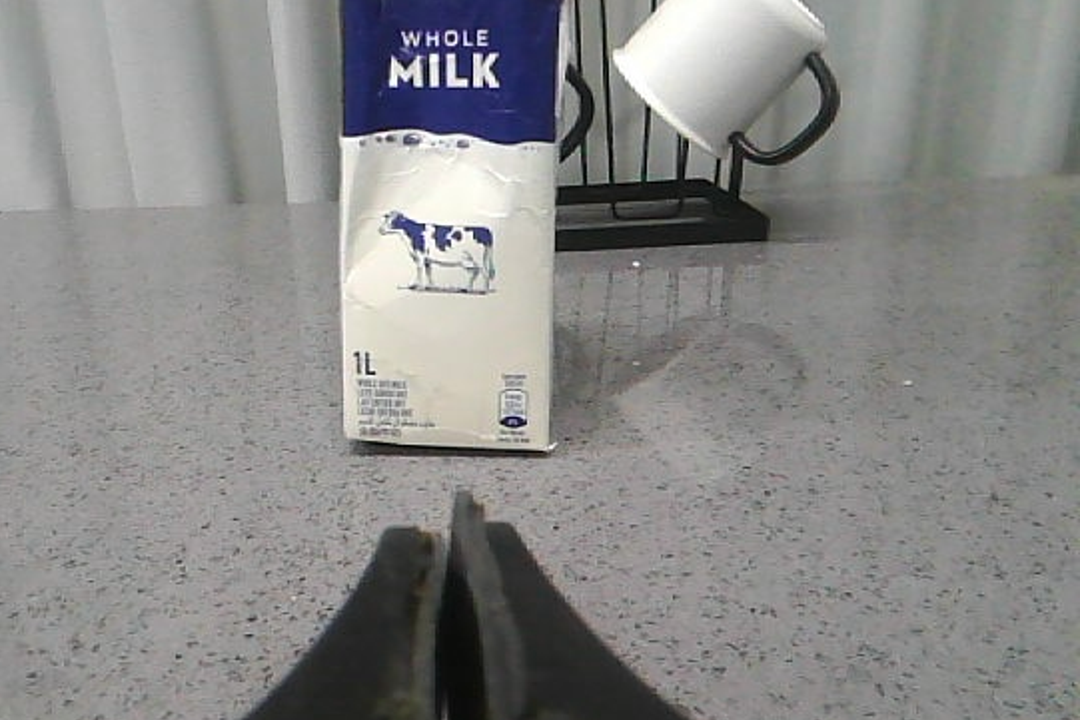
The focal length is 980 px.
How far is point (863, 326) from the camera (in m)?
0.46
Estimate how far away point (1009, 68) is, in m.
0.78
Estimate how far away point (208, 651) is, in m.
0.26
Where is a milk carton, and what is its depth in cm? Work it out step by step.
Pixel: (452, 12)
Opposite edges: (342, 191), (553, 191)
Span in the image = 553 - 342 = 211 px
True span: about 6.9 cm
Distance from the camera = focal length * true span / span in the image = 980 * 6.9 / 211 = 32.0 cm
